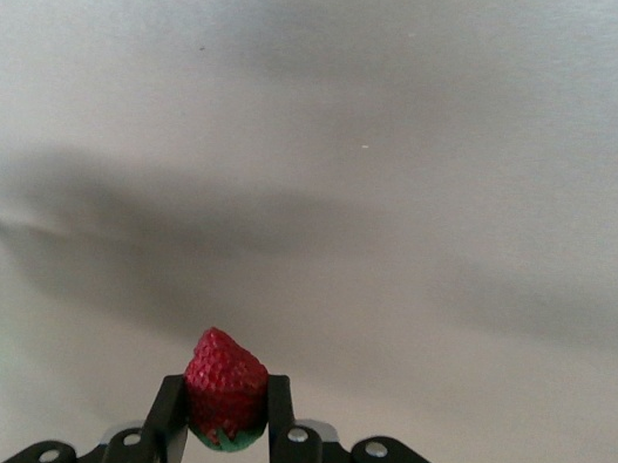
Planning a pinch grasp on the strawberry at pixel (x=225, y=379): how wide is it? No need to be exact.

0.03 m.

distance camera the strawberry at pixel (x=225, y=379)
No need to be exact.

0.15 m.

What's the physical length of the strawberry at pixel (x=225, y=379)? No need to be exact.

0.04 m.

